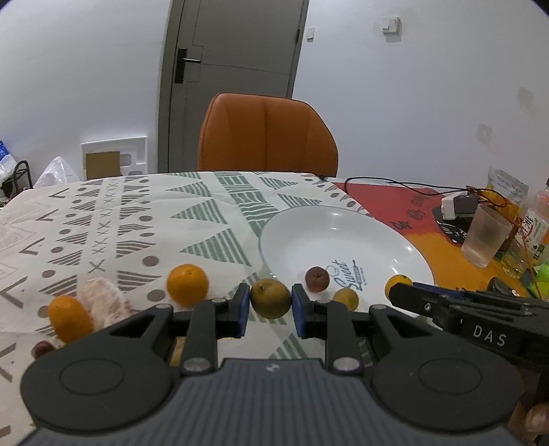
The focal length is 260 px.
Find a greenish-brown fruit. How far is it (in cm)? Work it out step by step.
Pixel: (270, 297)
Edge pixels: (270, 278), (270, 319)
Size in pixels = 319 - 278 = 41 px
Actual size ~ 2.3 cm
Depth = focal length * actual size / size in pixels = 260 * 2.3 / 41 = 14.6 cm
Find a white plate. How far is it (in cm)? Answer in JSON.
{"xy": [343, 226], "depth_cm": 34.8}
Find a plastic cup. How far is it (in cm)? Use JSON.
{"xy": [486, 237], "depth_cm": 34.5}
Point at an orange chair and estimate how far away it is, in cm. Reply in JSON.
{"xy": [268, 134], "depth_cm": 78.8}
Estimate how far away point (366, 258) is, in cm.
32.1
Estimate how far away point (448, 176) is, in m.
0.723
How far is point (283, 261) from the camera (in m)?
0.274
